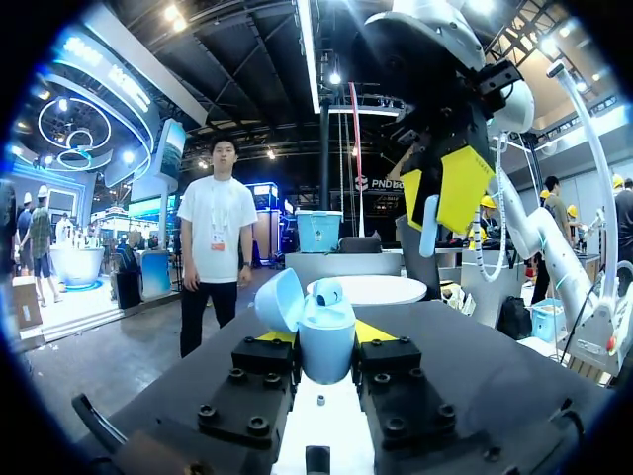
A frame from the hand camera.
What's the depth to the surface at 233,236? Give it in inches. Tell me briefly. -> Looking through the camera, the surface at 233,236 is about 44.3 inches away.
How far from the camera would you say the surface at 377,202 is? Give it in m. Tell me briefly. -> Along the camera's viewing axis, the surface at 377,202 is 5.432 metres out.
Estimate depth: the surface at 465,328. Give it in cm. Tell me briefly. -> Relative to the camera, the surface at 465,328 sits at a depth of 39.7 centimetres.
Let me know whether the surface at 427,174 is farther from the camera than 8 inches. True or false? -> false
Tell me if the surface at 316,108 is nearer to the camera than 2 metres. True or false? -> false
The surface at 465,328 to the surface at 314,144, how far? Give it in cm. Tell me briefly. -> The 3D distance between the surface at 465,328 and the surface at 314,144 comes to 583.2 centimetres.
